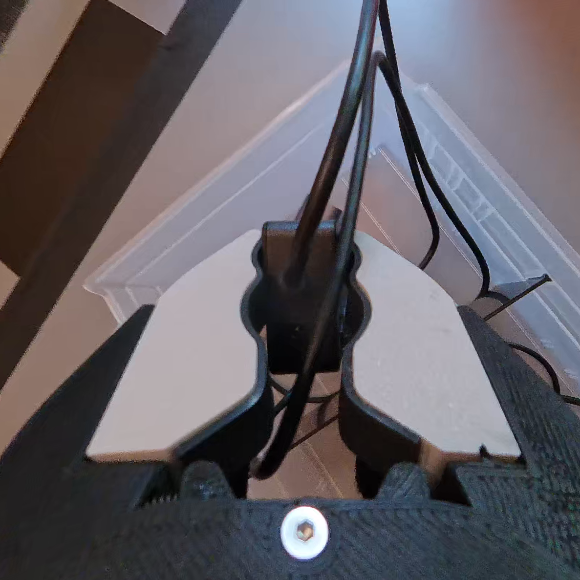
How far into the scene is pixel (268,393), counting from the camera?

About 8.3 cm.

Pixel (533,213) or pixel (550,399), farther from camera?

Pixel (533,213).

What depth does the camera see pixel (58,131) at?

About 36.3 cm.

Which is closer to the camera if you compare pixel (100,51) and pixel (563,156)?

Pixel (563,156).

